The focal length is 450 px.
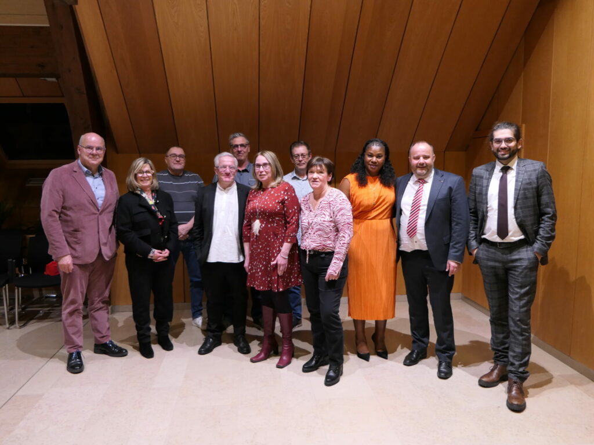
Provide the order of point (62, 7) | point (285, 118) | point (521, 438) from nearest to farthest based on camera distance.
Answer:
point (521, 438) → point (62, 7) → point (285, 118)

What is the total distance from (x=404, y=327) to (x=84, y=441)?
2.59 metres

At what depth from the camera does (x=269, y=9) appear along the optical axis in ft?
11.0

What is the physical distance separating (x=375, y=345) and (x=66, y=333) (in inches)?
86.3

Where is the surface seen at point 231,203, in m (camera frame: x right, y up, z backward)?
(-0.46, 0.14, -3.18)

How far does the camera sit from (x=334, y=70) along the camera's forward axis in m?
3.78

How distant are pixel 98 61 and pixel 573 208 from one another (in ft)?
11.9

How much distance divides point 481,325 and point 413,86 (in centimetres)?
216

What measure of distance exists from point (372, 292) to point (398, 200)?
0.67 m

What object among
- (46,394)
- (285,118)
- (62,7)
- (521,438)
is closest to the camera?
(521,438)

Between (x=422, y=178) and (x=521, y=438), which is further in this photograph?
(x=422, y=178)

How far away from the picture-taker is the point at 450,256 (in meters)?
2.84

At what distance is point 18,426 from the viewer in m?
2.39

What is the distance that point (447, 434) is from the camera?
2.27m

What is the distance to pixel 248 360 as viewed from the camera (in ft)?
10.5

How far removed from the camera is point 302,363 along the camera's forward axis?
3.14 metres

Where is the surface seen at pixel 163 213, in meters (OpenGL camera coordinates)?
(-0.97, 0.07, -3.27)

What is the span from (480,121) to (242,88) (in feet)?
7.43

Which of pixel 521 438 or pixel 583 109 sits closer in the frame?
pixel 521 438

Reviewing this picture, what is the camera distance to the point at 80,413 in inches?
98.8

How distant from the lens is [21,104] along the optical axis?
5125 millimetres

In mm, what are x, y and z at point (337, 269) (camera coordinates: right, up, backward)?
(242, -280, -2678)

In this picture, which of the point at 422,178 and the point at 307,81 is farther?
the point at 307,81
